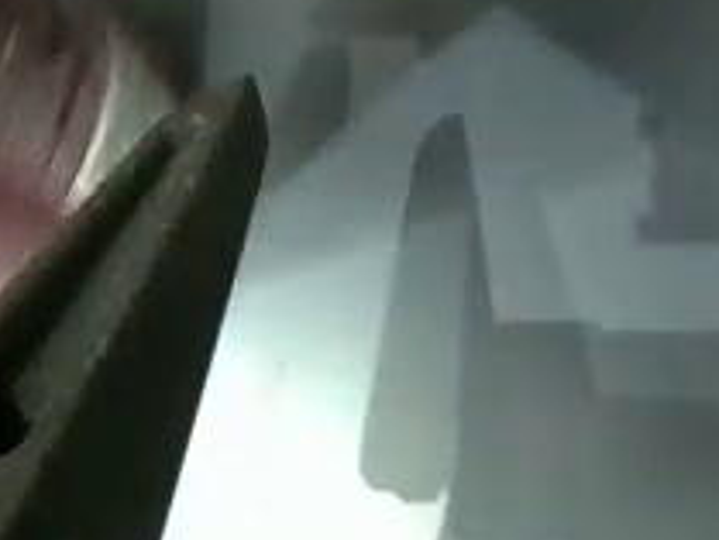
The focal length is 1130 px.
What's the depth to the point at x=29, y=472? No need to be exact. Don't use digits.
Eighty-four millimetres.
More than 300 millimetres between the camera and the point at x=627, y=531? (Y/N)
N.
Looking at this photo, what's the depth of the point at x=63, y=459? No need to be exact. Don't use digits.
Eighty-seven millimetres.
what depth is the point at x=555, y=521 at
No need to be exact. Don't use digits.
One hundred ninety-one millimetres.
